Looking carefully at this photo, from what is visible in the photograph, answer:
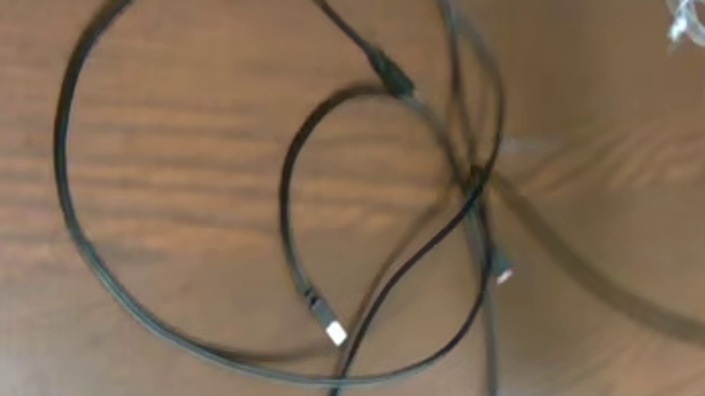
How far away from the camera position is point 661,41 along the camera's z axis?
656 millimetres

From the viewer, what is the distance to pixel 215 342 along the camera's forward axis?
345 mm

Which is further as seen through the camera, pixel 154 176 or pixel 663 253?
pixel 663 253

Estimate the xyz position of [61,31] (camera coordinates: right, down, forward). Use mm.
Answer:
(-129, -74, 295)

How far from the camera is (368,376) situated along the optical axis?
0.412m

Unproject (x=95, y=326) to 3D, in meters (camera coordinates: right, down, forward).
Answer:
(-0.118, 0.059, 0.306)

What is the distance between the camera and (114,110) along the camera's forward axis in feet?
1.018

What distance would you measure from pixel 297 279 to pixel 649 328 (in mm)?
440

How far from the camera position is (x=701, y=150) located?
72.5 centimetres

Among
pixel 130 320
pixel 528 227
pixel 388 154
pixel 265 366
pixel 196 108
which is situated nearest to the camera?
pixel 130 320

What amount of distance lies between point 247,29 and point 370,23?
89mm

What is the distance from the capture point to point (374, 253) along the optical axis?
41.4cm

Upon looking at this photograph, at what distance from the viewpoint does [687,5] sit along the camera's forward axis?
69.5 cm

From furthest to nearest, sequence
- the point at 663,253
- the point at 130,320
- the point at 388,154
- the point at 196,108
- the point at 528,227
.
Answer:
the point at 663,253 > the point at 528,227 > the point at 388,154 > the point at 196,108 > the point at 130,320

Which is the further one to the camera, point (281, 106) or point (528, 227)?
point (528, 227)

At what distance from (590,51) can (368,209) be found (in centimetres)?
29.0

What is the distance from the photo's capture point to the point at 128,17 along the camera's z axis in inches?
12.35

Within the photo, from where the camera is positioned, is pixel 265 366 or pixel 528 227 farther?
pixel 528 227

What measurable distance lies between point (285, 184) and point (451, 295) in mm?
159

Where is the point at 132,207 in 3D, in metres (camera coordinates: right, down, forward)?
(-0.105, 0.004, 0.316)

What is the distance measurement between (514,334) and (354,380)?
0.163 meters

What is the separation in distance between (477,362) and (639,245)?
257 millimetres

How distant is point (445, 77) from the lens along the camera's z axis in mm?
454
